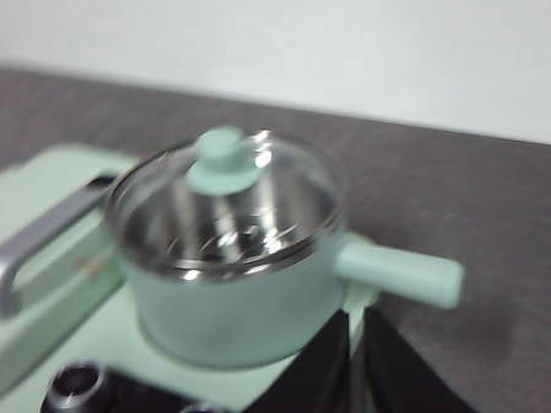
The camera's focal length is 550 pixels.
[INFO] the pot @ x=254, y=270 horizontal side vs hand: Left
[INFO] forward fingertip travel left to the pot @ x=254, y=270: 179 millimeters
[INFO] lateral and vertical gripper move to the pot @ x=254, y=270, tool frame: 58 millimeters left / 85 millimeters down
